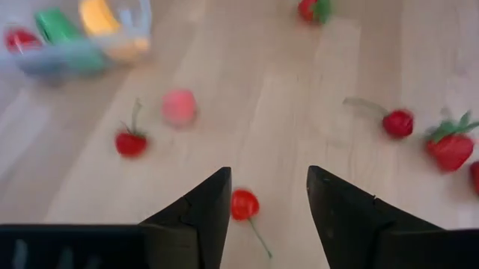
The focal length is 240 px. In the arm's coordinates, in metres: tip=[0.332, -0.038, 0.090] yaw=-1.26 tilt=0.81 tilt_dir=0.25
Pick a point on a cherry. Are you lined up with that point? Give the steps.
Cherry: pixel (243, 203)
Going straight down, the gripper lands at: (249, 210)
Offset right in the image: about -0.004 m
Offset up in the image: about 0.005 m
Image right, in the arm's axes = (cos(yaw), sin(yaw)) = (cos(-1.26), sin(-1.26)) = (0.306, -0.952)
Image up, in the arm's axes = (-sin(yaw), cos(yaw)) = (0.952, 0.306)
Move = offset right * image right + offset up * image up = -0.004 * (0.306, -0.952) + 0.005 * (0.952, 0.306) = (0.004, 0.005) m
Target = tip + move = (0.332, -0.038) + (0.004, 0.005) = (0.336, -0.033) m
Length of the move = sqrt(0.004^2 + 0.005^2) = 0.006 m
Lined up (within 0.02 m)? 0.006 < 0.02, so yes
